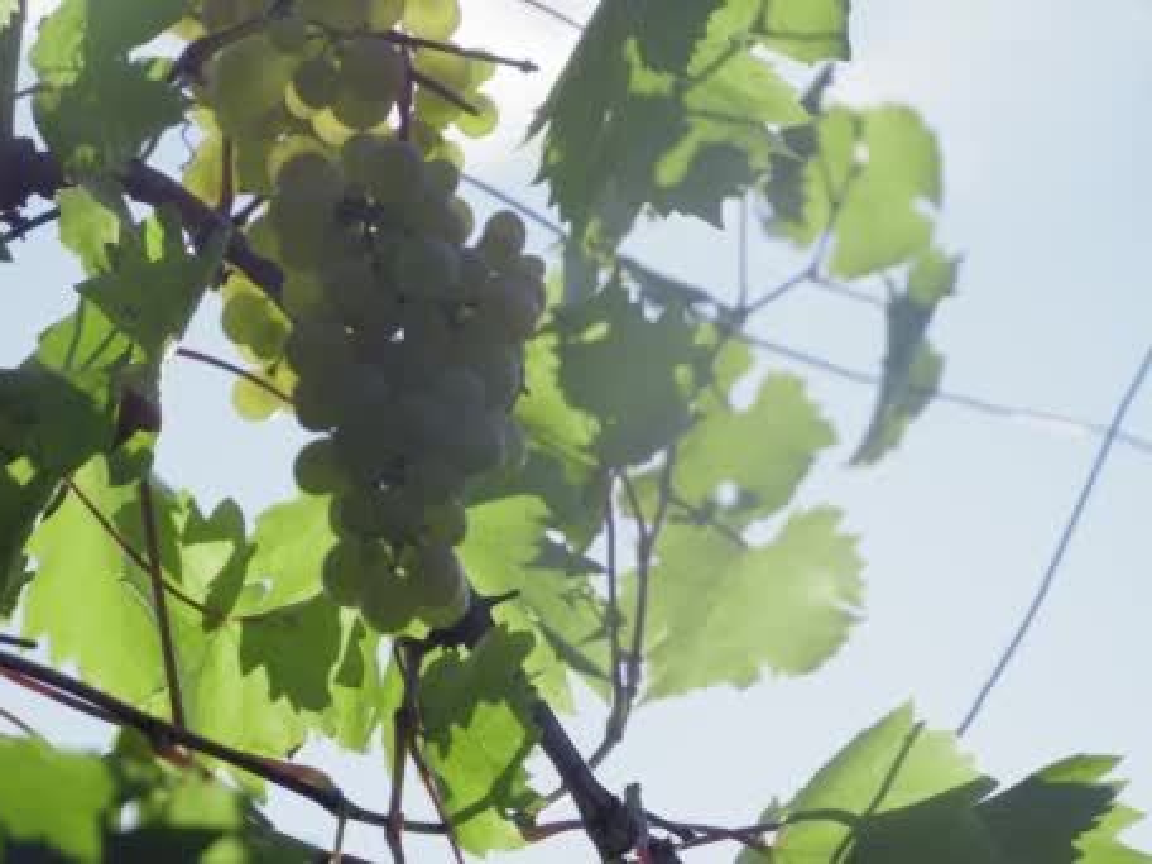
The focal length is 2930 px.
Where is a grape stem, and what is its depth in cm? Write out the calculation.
Position in the image: (456, 49)
Endpoints: (370, 34), (536, 69)
Span in the image = √((536 − 370)² + (69 − 34)²) = 170 px
True span ≈ 5.9 cm
Distance from the camera = focal length × true span / span in the image = 2930 × 5.9 / 170 = 101.7 cm
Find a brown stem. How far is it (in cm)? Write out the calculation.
Position in the image: (160, 602)
Endpoints: (145, 478), (180, 726)
Span in the image = √((180 − 145)² + (726 − 478)²) = 250 px
True span ≈ 8.6 cm
Distance from the camera = focal length × true span / span in the image = 2930 × 8.6 / 250 = 100.8 cm
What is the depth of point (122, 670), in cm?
110.1
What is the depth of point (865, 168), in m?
1.29
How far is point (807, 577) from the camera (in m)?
1.14
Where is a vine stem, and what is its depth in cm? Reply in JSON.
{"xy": [102, 706], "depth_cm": 90.8}
